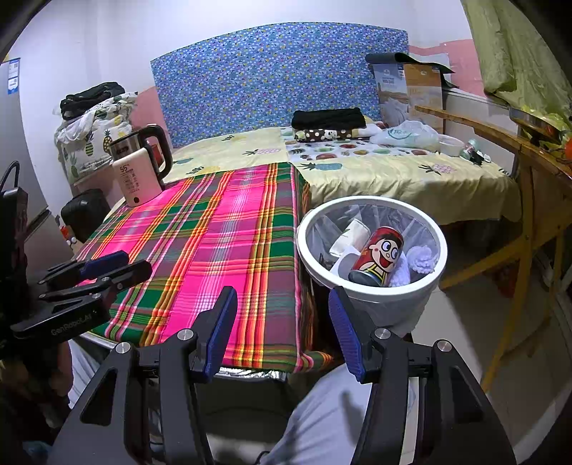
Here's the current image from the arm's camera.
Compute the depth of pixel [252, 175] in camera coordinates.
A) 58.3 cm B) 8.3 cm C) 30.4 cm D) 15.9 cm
A

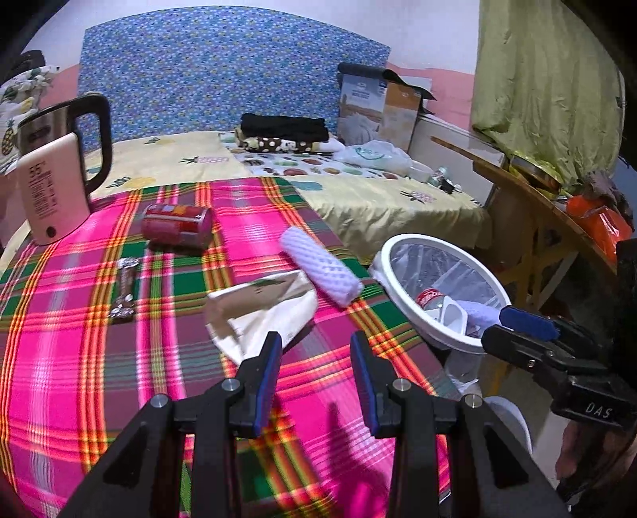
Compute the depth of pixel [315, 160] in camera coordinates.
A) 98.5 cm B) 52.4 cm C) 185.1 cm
A

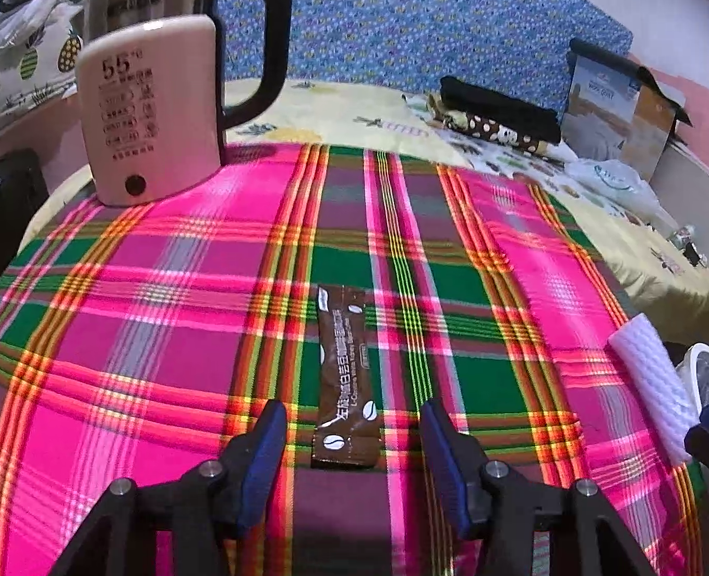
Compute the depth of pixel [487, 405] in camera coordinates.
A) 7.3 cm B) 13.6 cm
B

